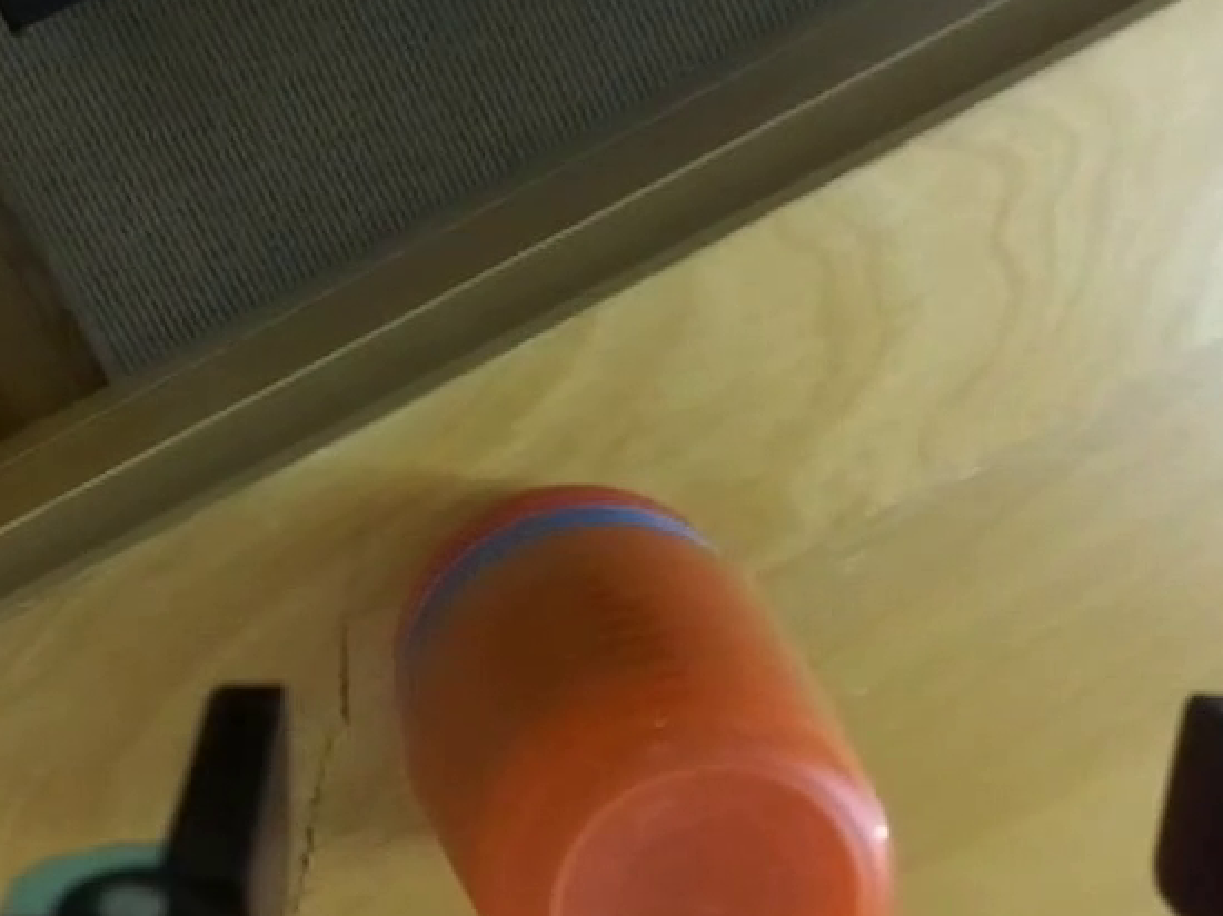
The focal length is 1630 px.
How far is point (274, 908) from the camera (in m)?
0.143
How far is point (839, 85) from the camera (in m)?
0.363
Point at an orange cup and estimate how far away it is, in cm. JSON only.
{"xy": [652, 817], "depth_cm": 22.8}
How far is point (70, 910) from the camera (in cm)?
11.3
